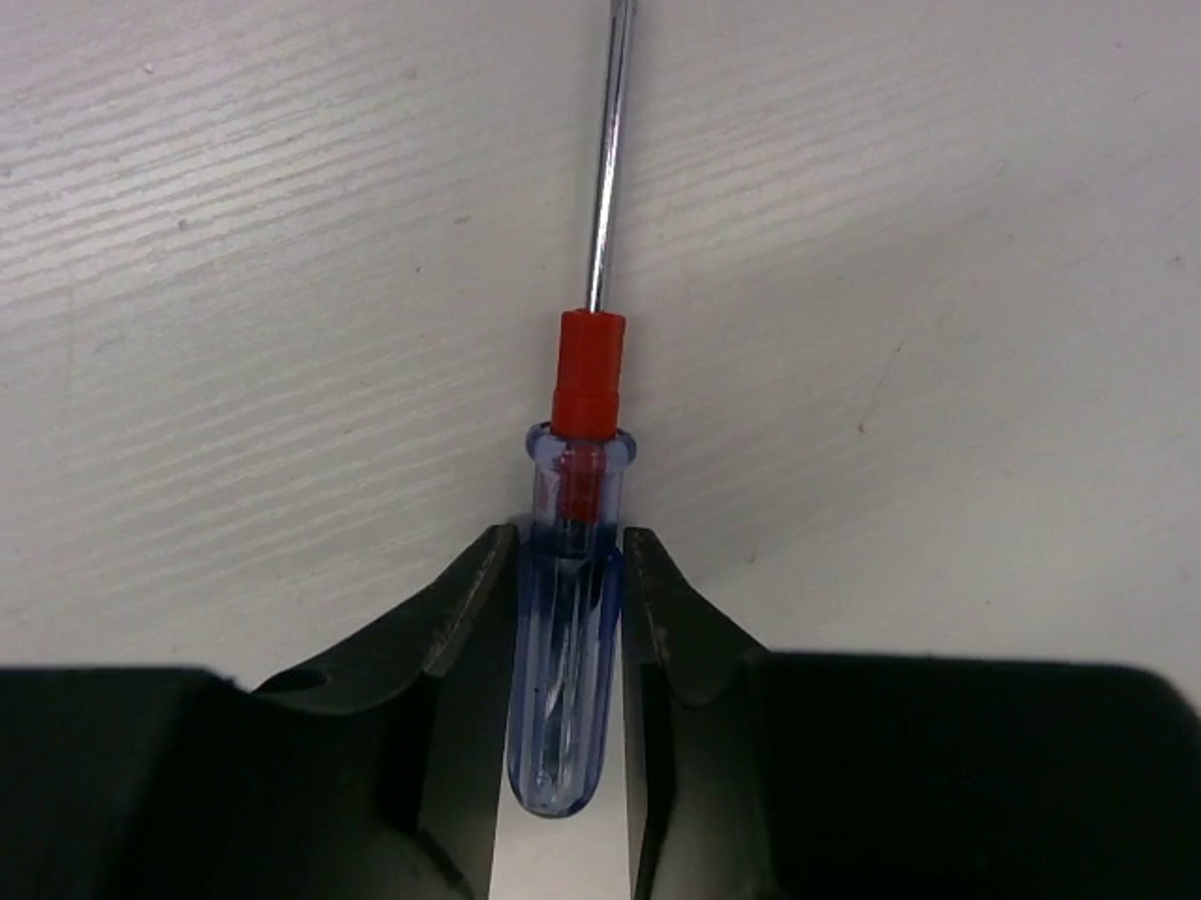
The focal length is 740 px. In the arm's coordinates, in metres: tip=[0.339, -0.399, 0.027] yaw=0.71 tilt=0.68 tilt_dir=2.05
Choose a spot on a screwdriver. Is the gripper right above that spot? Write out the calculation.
Screwdriver: at (569, 580)
Where the gripper would land: (566, 544)
Gap right in the image ≈ 0.000 m
Gap up in the image ≈ -0.004 m
Image right, in the arm's axes = (cos(yaw), sin(yaw)) = (cos(0.71), sin(0.71)) = (0.758, 0.652)
Image up, in the arm's axes = (-sin(yaw), cos(yaw)) = (-0.652, 0.758)
Move = gap right · image right + gap up · image up = 0.000 · (0.758, 0.652) + (-0.004) · (-0.652, 0.758) = (0.003, -0.003) m
Target = tip + move = (0.339, -0.399) + (0.003, -0.003) = (0.342, -0.402) m
Length of the move = √(0.003² + (-0.003)²) = 0.004 m
Lined up (within 0.02 m)? 0.004 < 0.02, so yes
